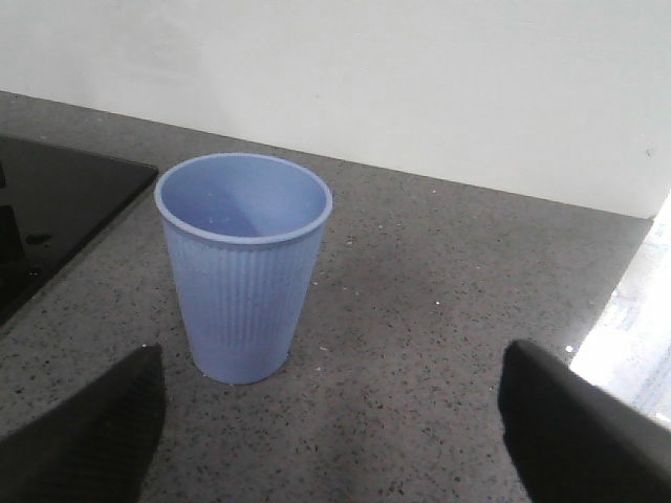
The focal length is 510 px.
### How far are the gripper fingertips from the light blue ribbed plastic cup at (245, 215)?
about 17.4 cm

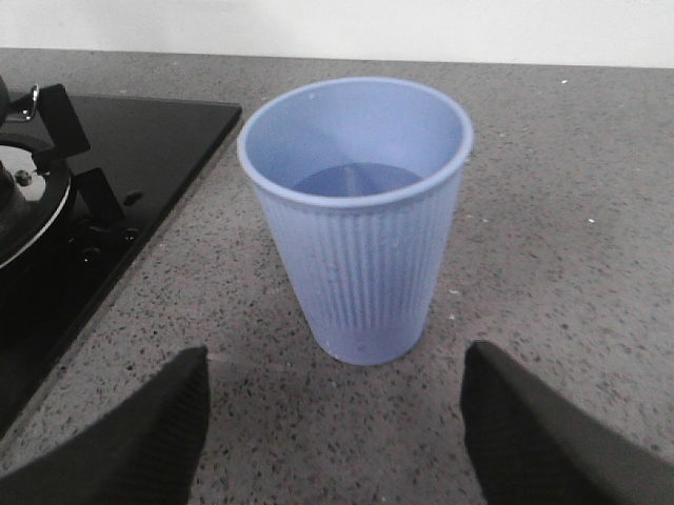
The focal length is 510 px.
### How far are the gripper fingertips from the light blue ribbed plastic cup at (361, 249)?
about 6.2 cm

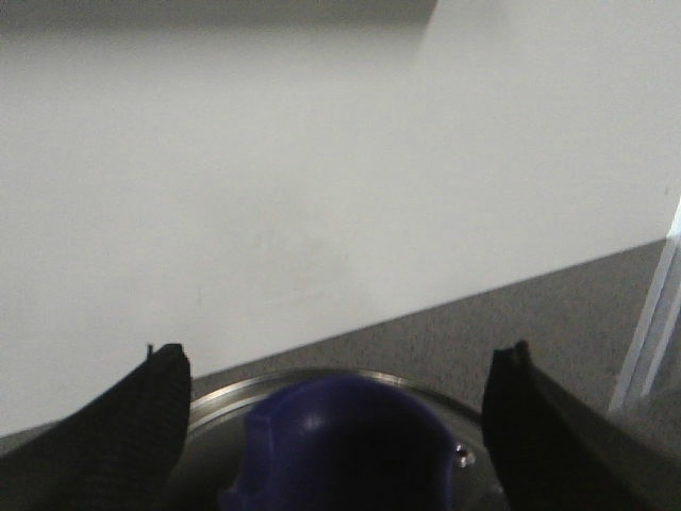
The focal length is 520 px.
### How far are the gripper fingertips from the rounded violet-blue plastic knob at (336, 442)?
about 3.5 cm

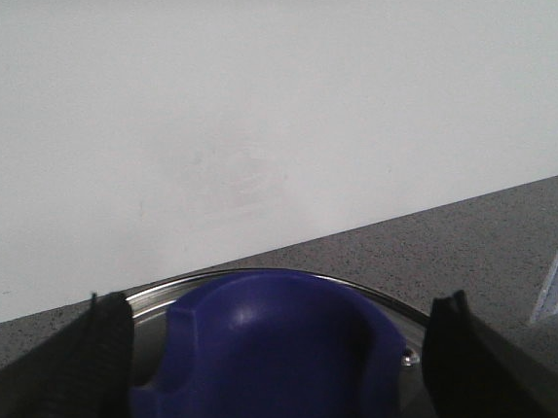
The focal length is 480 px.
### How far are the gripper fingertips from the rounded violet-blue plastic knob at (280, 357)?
about 0.6 cm

